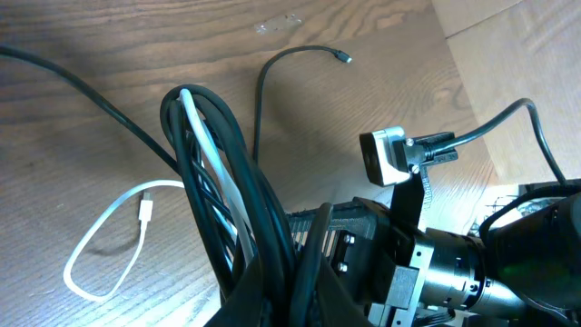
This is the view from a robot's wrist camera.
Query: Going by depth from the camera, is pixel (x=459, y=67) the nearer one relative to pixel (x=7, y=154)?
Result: No
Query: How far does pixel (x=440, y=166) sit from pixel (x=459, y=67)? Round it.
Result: 31 centimeters
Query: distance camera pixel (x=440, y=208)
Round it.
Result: 57 centimeters
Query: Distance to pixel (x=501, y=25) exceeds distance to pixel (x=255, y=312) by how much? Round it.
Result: 58 centimeters
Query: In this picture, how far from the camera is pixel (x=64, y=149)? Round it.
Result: 23 centimeters
